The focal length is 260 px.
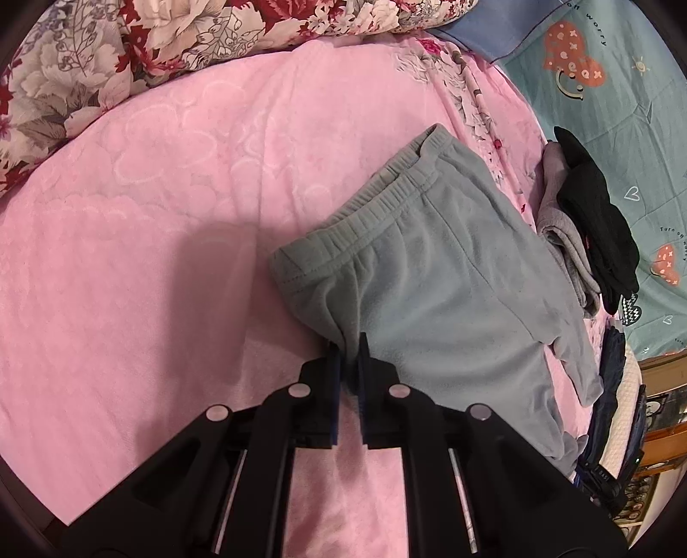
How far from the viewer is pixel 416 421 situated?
63mm

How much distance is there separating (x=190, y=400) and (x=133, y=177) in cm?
11.2

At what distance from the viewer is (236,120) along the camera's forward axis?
0.438 feet

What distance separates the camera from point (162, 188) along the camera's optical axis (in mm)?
106

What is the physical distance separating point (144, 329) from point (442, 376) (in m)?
0.16

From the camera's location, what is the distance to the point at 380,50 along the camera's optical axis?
23.0 cm

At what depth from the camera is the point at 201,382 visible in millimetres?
91

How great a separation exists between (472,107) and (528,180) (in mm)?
135

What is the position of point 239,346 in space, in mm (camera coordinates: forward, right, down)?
(107, -45, 32)

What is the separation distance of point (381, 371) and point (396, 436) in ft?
0.10

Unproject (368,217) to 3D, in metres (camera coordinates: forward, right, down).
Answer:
(0.150, 0.015, -0.032)

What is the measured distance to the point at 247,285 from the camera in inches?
4.59

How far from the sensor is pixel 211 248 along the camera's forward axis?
0.11m

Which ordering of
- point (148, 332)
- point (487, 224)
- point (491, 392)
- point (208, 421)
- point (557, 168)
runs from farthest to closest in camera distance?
point (557, 168) → point (487, 224) → point (491, 392) → point (148, 332) → point (208, 421)

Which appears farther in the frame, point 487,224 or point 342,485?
point 487,224

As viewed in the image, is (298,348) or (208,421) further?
(298,348)

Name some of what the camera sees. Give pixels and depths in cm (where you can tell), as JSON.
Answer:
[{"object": "pink bed cover", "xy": [150, 241], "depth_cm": 9.8}, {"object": "floral pillow", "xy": [129, 47]}, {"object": "teal sheet", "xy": [623, 107]}]

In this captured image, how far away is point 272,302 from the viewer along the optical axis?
0.394ft
